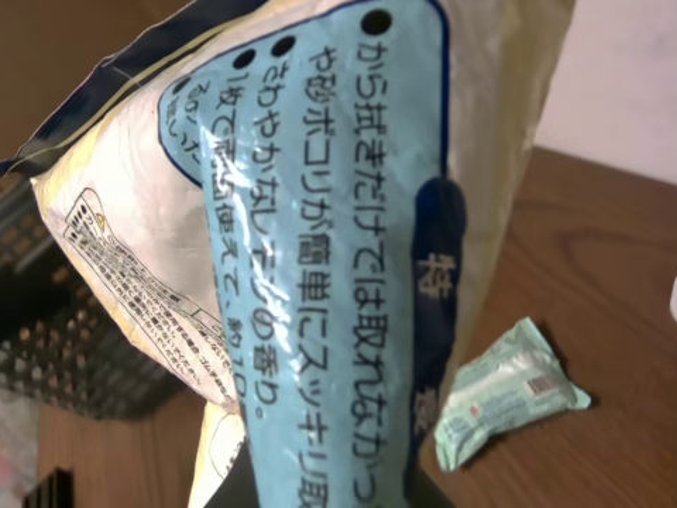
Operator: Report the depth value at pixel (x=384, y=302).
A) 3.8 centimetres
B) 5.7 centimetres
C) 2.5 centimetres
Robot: B
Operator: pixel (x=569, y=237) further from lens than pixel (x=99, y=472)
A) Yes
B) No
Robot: B
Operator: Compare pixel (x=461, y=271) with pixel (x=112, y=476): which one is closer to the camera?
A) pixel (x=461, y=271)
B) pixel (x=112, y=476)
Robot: A
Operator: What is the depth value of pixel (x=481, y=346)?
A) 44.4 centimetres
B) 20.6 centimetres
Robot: A
